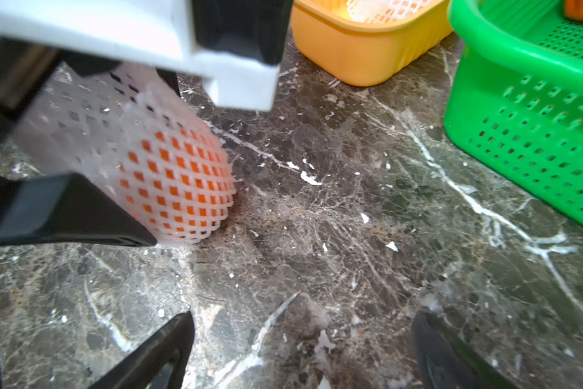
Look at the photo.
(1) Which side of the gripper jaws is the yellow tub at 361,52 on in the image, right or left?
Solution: right
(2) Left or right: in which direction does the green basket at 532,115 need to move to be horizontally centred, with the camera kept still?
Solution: left
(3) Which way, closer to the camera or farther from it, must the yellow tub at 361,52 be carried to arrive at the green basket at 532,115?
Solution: closer
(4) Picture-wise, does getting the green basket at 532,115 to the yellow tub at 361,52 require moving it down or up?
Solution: up
